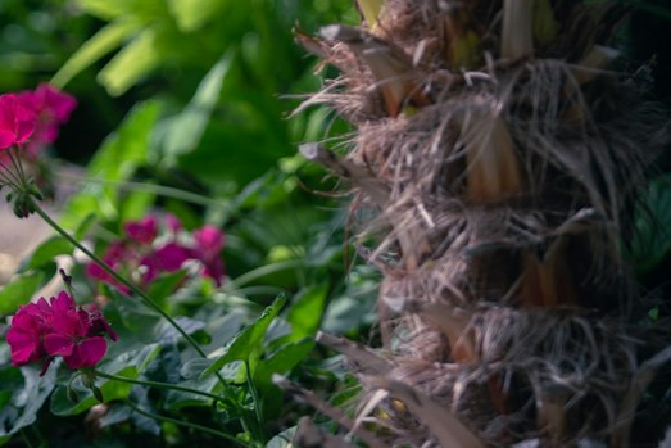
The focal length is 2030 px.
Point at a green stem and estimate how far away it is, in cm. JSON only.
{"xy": [141, 297], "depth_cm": 123.2}
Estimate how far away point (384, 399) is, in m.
1.09
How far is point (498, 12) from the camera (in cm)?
107.1
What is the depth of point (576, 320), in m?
1.04
